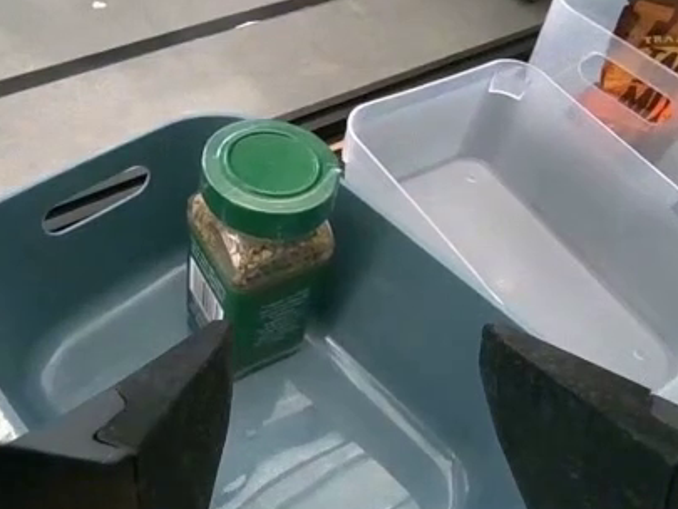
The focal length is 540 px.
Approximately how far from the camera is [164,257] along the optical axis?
25.9 centimetres

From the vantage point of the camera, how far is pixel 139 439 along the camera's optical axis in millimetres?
60

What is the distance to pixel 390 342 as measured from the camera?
0.240 metres

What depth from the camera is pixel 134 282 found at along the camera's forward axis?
0.251 m

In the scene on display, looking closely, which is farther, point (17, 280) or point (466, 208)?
point (466, 208)

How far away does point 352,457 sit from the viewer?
23.3 centimetres

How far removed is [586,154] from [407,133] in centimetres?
9.5

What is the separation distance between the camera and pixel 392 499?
0.745 ft

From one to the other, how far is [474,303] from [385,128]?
0.392 ft

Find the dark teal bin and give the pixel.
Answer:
(72, 313)

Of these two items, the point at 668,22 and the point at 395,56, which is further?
the point at 395,56

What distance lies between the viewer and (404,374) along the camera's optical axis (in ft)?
0.794

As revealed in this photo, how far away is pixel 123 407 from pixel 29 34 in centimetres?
190.7

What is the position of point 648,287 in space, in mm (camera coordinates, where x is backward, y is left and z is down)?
(-299, -163, 17)

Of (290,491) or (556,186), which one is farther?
(556,186)

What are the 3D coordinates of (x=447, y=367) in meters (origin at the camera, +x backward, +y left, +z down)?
(-0.224, -0.044, 0.046)

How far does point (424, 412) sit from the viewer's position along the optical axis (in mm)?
244

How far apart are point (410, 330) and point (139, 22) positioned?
1.799 metres
